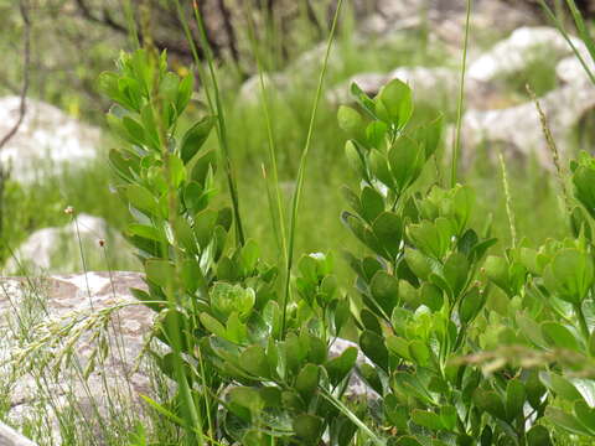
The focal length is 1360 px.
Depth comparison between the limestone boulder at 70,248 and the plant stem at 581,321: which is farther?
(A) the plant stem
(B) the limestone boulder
B
